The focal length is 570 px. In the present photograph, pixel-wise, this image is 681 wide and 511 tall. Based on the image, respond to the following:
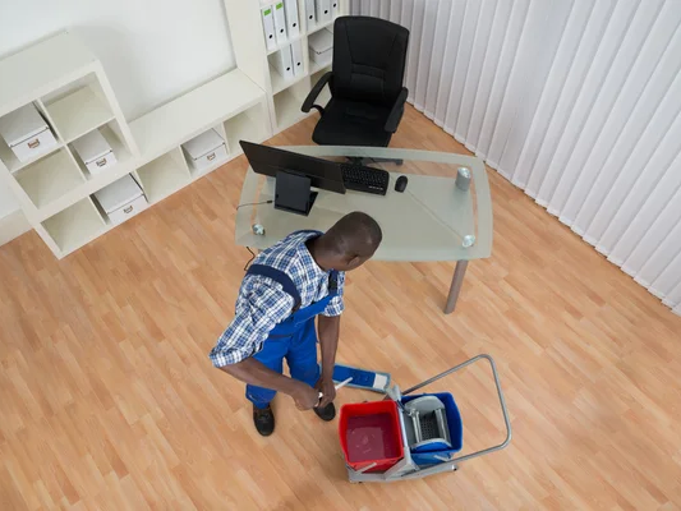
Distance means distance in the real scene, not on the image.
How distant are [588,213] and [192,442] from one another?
275cm

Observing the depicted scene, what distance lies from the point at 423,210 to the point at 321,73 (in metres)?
1.99

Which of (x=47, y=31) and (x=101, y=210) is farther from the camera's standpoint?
(x=101, y=210)

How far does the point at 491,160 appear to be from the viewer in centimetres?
401

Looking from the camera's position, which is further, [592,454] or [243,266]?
[243,266]

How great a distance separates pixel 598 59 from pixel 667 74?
1.17ft

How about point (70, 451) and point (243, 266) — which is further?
point (243, 266)

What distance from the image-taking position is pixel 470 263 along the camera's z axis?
3.64 meters

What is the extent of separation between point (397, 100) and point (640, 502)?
2.62m

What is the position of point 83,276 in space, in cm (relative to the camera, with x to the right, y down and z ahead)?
(-163, 13, 362)

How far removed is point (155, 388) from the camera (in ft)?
10.7

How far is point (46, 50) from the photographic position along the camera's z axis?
2.96m

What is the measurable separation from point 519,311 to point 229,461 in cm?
191

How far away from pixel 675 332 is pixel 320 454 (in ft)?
7.34

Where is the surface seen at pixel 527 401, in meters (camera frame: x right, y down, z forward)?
(1.05, 0.82, 3.17)

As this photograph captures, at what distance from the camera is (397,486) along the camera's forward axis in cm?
294

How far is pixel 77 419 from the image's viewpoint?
3.17m

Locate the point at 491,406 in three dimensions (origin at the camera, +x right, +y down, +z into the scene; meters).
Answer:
(0.85, 0.85, 3.16)

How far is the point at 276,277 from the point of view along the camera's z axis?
6.66 feet

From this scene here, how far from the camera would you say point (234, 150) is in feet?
13.5

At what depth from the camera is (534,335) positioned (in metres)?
3.38
